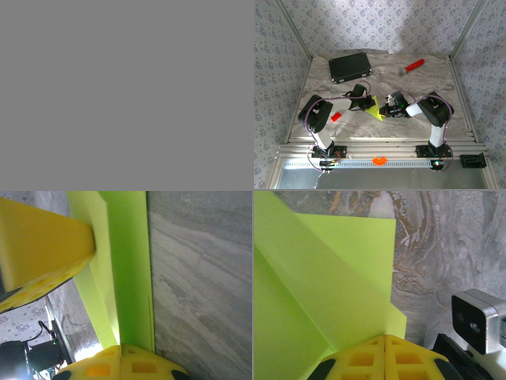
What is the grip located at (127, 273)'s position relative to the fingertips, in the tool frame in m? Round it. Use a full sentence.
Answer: Measured from the fingertips in the gripper frame, the grip located at (127, 273) lies 0.00 m right, 0.05 m up and 0.00 m forward.
